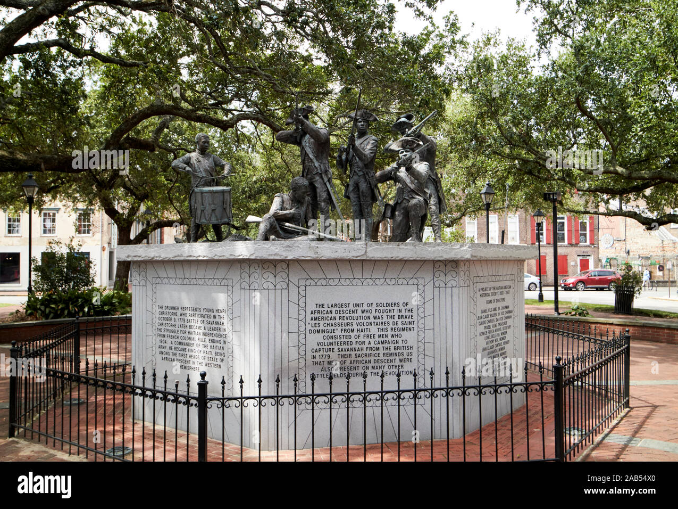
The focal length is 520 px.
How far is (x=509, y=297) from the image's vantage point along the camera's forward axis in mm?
8161

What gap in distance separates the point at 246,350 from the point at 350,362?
132cm

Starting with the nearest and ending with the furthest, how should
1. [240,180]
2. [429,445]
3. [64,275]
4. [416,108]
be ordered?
[429,445], [416,108], [64,275], [240,180]

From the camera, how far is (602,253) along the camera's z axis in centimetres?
4752

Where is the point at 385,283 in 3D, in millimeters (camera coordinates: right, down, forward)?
(608, 376, 6694)

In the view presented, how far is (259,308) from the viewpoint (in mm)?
6312

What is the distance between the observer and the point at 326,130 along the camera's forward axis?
27.8 feet

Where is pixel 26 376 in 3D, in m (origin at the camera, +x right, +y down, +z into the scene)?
(-4.17, 1.62, 6.86)

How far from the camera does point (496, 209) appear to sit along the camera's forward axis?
2942 centimetres

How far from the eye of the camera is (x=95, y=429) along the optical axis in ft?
19.6

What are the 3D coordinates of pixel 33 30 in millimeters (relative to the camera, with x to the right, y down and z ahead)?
(-8410, -6175, 14156)

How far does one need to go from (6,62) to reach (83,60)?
284 cm

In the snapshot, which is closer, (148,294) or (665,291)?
(148,294)

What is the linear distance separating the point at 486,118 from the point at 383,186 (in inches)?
591

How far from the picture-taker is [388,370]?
21.8 feet

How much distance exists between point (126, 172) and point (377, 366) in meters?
14.6

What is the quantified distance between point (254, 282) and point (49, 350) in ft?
12.8

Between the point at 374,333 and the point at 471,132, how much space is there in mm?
13065

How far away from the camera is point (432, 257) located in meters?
6.52

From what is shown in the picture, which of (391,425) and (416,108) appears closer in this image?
(391,425)

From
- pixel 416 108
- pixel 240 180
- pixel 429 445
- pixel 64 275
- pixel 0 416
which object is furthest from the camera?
pixel 240 180

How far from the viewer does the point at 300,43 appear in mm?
12371

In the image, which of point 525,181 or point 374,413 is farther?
point 525,181
